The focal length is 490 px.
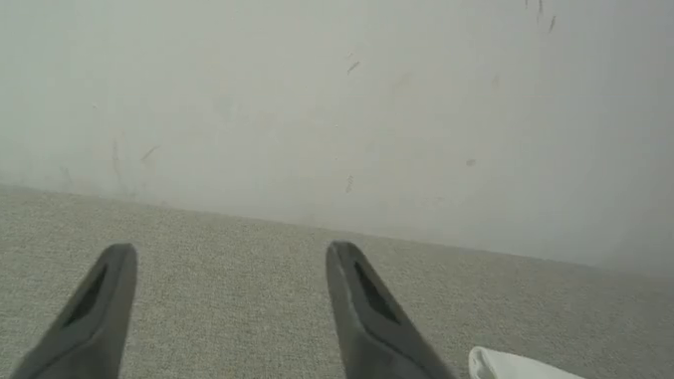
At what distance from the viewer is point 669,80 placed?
55.5cm

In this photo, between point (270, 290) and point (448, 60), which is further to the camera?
point (448, 60)

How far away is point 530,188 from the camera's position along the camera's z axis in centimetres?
60.0

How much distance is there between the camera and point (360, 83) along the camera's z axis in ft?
1.690

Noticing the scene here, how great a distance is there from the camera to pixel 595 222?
2.080 ft

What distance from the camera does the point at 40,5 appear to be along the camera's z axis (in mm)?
433

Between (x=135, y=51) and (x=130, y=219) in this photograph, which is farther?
(x=135, y=51)

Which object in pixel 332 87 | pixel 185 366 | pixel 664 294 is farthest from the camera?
pixel 332 87

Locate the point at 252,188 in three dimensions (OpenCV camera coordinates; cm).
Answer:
(-9.8, 0.0, 55.8)

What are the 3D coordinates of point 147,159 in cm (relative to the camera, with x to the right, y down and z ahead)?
(-21.2, -3.3, 52.4)

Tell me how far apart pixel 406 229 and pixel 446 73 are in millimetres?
188

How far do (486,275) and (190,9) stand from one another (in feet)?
1.158

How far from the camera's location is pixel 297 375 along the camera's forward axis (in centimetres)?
25.3

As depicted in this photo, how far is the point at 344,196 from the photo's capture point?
576 millimetres

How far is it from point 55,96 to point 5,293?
11.60 inches

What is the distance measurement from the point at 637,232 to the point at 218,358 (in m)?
0.578

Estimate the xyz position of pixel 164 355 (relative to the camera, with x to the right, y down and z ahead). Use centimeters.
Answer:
(-8.9, 8.7, 24.2)

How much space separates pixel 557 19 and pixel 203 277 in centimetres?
41.9

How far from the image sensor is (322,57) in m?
0.496

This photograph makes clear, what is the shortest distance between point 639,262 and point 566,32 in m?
0.323

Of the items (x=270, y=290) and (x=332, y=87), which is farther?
(x=332, y=87)

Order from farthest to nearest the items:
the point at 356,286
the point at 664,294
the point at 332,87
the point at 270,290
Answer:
the point at 332,87
the point at 664,294
the point at 270,290
the point at 356,286

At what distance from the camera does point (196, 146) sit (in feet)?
1.719
